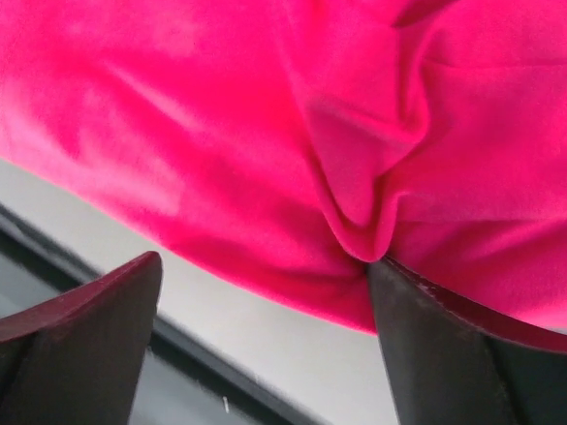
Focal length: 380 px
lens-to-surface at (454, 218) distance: 12.3 cm
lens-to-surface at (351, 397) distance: 20.8 cm
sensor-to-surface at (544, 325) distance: 13.1 cm
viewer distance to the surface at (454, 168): 11.7 cm
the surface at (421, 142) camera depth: 11.9 cm
